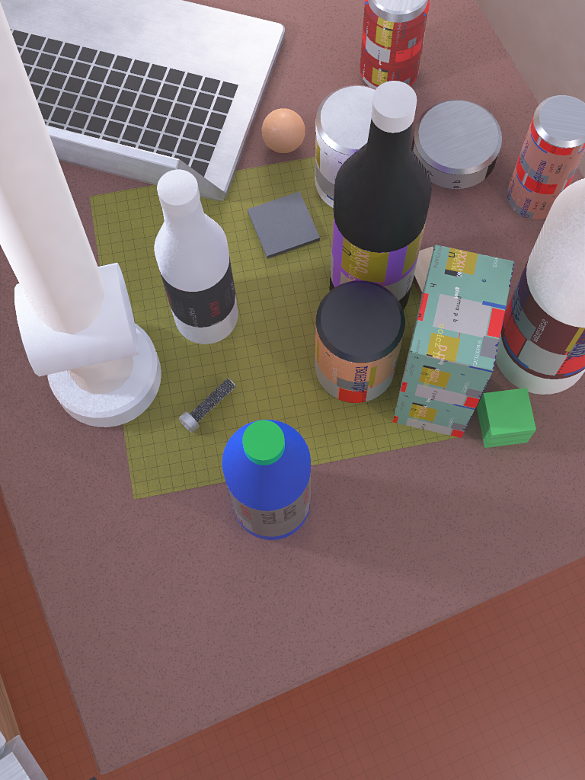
In the depth comparison of the spot at pixel (257, 497) and the bolt near (206, 406), the closer one is the spot at pixel (257, 497).
The spot at pixel (565, 28) sits 134.1 cm from the camera.
From where the picture was taken, the laptop near (146, 83) is about 105.2 cm away.
Relative to the camera, the spot at pixel (519, 308) sits at a depth of 85.3 cm.
The camera is separated from the bottle near (194, 263) by 82.6 cm.
The spot at pixel (376, 244) sits 81.9 cm from the camera.
